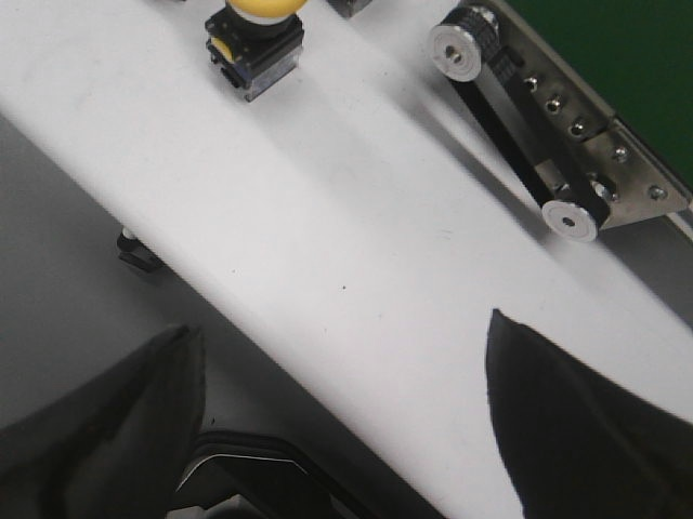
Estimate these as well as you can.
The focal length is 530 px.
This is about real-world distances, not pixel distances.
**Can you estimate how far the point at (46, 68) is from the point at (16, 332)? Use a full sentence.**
The point at (16, 332) and the point at (46, 68) sit about 78.1 cm from each other.

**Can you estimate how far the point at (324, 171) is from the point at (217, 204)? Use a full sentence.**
The point at (217, 204) and the point at (324, 171) sit about 5.6 cm from each other.

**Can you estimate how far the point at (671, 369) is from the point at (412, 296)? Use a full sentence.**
The point at (412, 296) and the point at (671, 369) sit about 15.3 cm from each other.

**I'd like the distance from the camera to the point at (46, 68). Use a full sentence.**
The z-distance from the camera to the point at (46, 68) is 25.0 cm.

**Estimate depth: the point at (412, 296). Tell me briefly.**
The point at (412, 296) sits 27.0 cm from the camera.

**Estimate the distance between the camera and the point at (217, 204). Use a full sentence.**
Seen from the camera, the point at (217, 204) lies at a depth of 25.6 cm.

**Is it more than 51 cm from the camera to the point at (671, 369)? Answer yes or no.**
no

